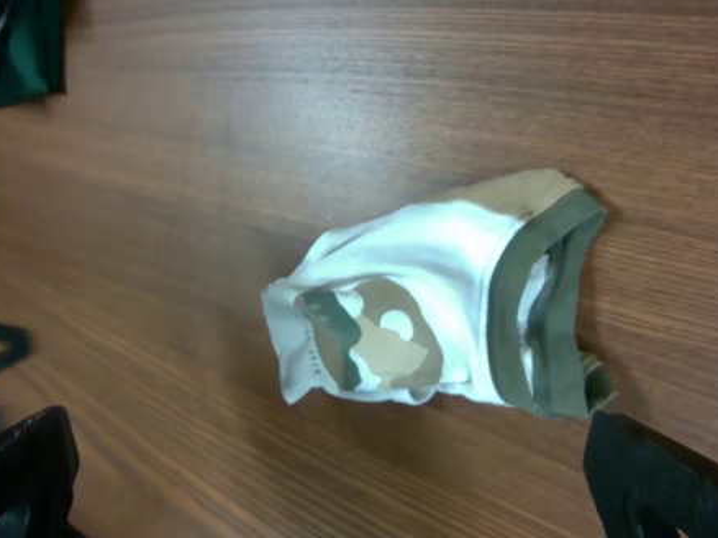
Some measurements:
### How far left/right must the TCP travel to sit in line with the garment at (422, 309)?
Right: 0.040 meters

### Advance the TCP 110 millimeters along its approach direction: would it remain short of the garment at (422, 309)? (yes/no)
Yes

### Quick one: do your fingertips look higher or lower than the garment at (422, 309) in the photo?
Lower

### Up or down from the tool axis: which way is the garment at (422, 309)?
Down

